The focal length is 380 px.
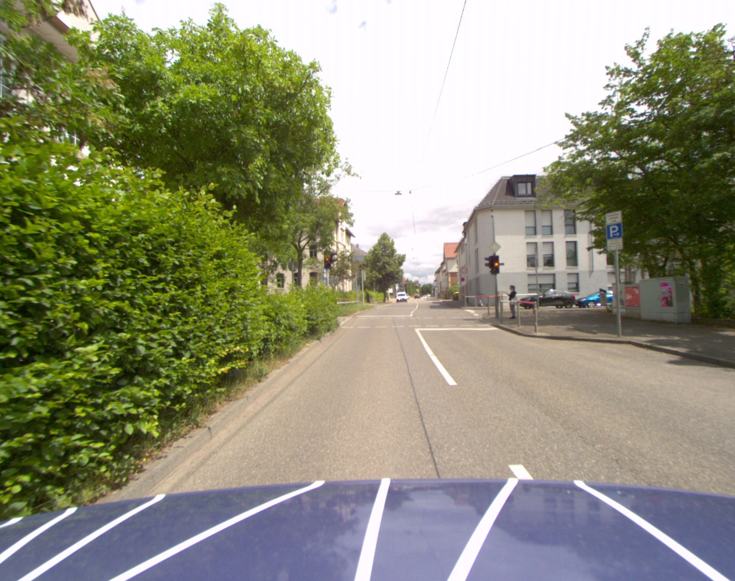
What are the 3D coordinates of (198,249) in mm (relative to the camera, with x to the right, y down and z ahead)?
(-1770, -431, 4100)

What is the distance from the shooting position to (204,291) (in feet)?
14.5

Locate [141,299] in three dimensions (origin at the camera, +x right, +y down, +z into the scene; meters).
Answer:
(-1.84, 0.07, 3.19)

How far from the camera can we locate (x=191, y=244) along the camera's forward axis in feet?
13.9

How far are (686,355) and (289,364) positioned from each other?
8.88 meters

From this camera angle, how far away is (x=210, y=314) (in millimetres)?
4302

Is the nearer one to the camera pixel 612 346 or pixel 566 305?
pixel 612 346

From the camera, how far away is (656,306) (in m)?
12.8

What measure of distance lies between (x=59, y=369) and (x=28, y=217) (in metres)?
0.90

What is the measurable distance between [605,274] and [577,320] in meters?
20.1

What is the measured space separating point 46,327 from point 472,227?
39594 millimetres

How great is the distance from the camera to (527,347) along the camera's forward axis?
10.1 metres

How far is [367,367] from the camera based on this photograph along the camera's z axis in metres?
8.09

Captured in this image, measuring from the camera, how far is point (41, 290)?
2235 millimetres

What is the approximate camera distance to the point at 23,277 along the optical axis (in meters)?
2.17

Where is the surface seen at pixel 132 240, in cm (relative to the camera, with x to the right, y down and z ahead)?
(-172, -37, 288)

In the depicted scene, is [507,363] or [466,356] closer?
[507,363]

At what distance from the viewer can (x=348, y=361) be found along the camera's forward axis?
8.87m

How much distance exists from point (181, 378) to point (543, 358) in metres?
7.66

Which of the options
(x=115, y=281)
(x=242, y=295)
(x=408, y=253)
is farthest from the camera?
(x=408, y=253)

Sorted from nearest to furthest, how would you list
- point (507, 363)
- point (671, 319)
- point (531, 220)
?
point (507, 363) → point (671, 319) → point (531, 220)

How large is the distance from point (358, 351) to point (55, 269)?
8.13 m

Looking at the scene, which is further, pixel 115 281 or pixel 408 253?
pixel 408 253
